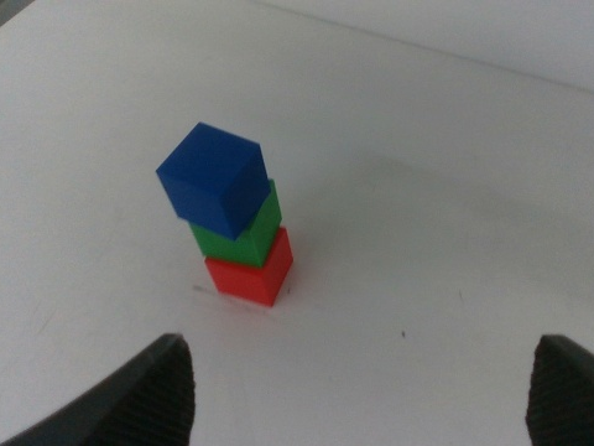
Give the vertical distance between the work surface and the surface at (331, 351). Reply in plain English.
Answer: It's 0.0 inches up.
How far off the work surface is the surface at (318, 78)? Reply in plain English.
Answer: It's 0.0 inches up.
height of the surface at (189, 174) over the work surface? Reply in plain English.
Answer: Its height is 5.8 inches.
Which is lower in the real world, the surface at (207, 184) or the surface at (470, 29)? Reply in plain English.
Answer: The surface at (470, 29) is lower.
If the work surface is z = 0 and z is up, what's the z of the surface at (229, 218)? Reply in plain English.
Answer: Its height is 4.8 inches.
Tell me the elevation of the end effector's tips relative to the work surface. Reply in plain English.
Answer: The tips are 11.7 inches up.
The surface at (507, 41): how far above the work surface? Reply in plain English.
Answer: Its height is 1.4 inches.
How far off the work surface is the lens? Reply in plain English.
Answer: The camera is at 16.2 inches.
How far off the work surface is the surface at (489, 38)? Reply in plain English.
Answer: It's 1.3 inches up.
